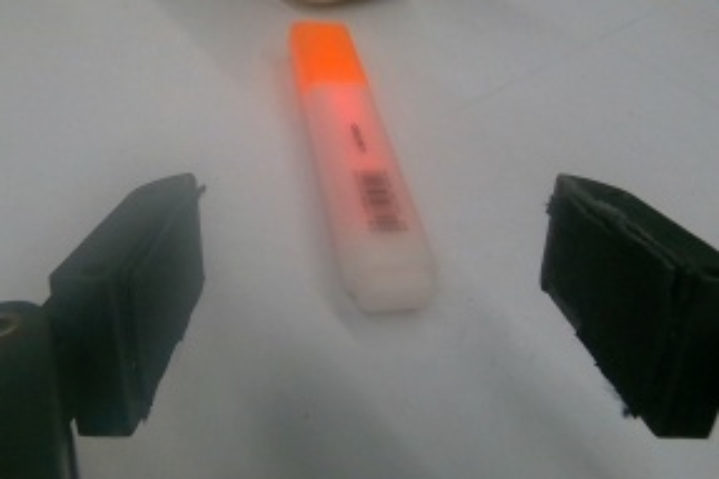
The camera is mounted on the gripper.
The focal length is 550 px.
In this image, is the orange-capped highlighter at (x=384, y=252) narrower than 1 cm?
No.
